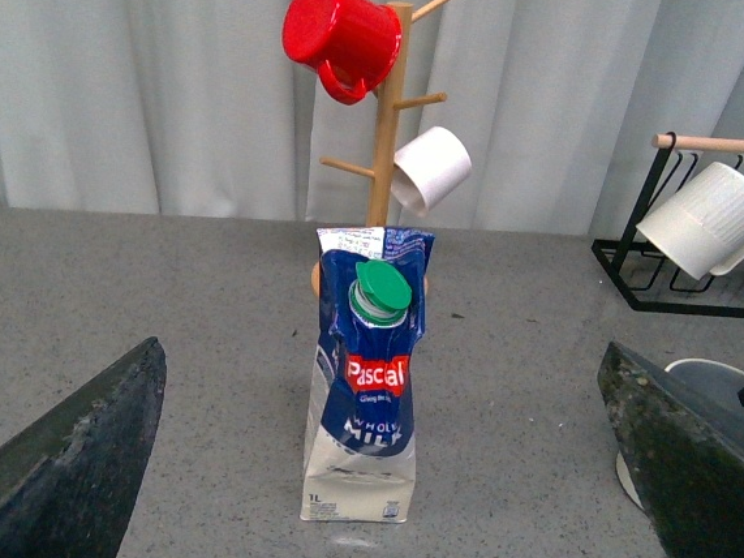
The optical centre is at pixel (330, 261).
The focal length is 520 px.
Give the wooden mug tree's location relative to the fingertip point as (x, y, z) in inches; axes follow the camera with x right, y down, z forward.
1.7, -6.6, 14.0
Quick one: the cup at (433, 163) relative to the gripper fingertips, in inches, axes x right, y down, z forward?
3.5, -4.5, 15.8
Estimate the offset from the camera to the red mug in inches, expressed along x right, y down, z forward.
0.2, -6.6, 14.9
